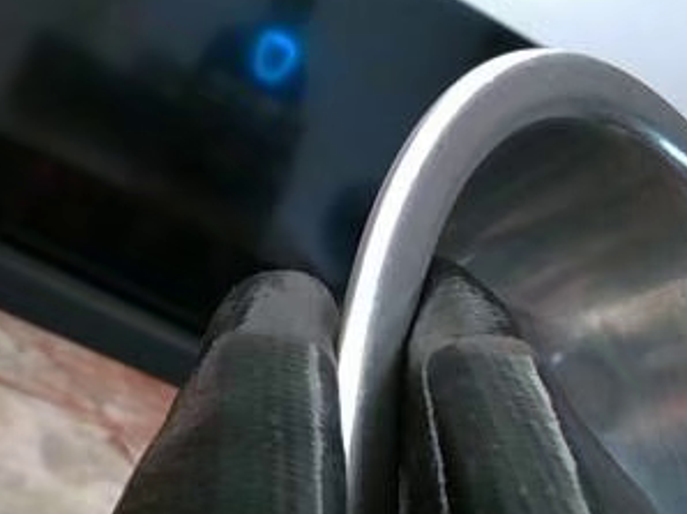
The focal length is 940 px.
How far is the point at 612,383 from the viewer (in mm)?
181

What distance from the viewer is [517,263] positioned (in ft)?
0.540

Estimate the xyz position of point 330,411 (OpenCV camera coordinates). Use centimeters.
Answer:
(-0.1, 1.2, 7.0)

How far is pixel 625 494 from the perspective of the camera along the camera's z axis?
67mm

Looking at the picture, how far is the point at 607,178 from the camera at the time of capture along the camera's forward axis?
15.7 centimetres

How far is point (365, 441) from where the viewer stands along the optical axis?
3.15 inches

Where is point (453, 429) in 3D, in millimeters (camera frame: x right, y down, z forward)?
(8, 13, 69)

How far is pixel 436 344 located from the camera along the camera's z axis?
0.264 feet

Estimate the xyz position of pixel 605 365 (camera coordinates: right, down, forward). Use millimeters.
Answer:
(49, 20, 180)

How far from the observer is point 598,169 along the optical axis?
0.155m

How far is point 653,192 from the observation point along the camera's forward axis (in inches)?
6.43

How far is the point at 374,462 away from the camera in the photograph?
0.080 m
